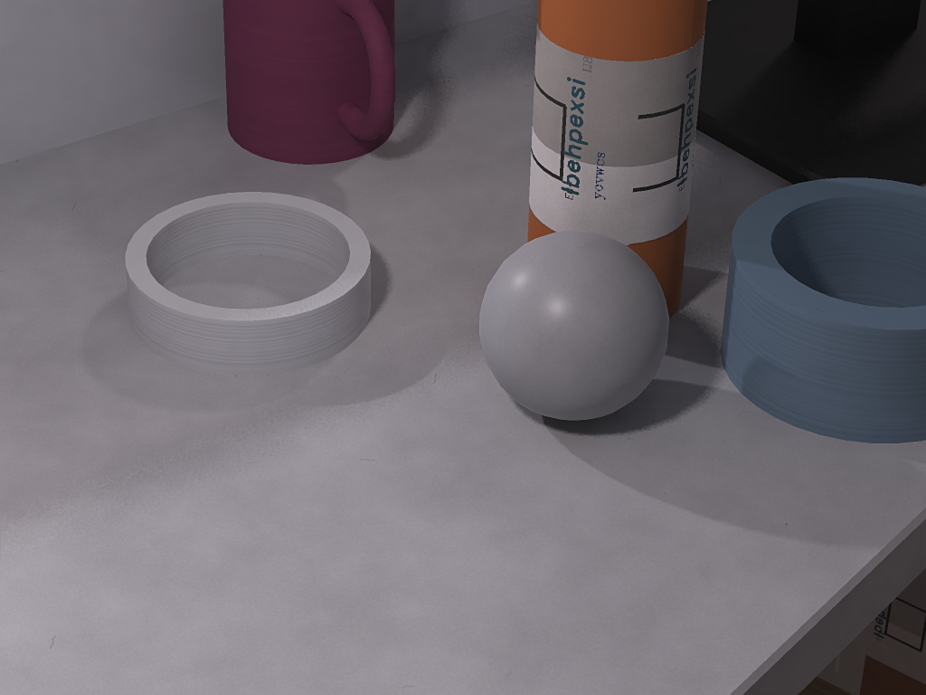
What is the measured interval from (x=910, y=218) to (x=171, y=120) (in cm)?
32.7

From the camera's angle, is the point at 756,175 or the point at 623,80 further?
the point at 756,175

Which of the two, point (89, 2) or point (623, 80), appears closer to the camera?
point (623, 80)

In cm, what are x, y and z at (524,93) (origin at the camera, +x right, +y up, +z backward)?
(2.7, 11.2, -103.4)

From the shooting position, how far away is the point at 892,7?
105.5 centimetres

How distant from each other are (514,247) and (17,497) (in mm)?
239

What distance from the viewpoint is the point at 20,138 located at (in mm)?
971

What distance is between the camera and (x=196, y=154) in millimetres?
982

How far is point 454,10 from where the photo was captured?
108.3 cm

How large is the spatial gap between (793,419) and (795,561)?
7.7cm

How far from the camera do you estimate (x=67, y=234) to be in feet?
3.038

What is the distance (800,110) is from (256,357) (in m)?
0.293

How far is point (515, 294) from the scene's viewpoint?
796 millimetres

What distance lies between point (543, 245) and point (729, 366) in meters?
0.094

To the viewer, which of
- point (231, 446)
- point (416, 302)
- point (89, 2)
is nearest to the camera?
point (231, 446)

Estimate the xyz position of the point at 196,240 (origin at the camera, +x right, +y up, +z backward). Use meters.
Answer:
(-0.103, 0.042, -0.904)

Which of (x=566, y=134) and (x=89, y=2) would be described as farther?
(x=89, y=2)

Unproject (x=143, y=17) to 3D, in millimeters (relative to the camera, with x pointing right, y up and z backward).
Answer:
(-134, 138, -980)

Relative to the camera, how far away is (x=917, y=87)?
102.6 centimetres

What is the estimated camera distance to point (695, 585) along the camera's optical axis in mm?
755

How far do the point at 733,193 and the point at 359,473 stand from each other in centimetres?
24.6

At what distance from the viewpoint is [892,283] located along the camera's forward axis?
0.887m

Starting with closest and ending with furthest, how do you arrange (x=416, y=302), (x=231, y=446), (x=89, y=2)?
(x=231, y=446), (x=416, y=302), (x=89, y=2)
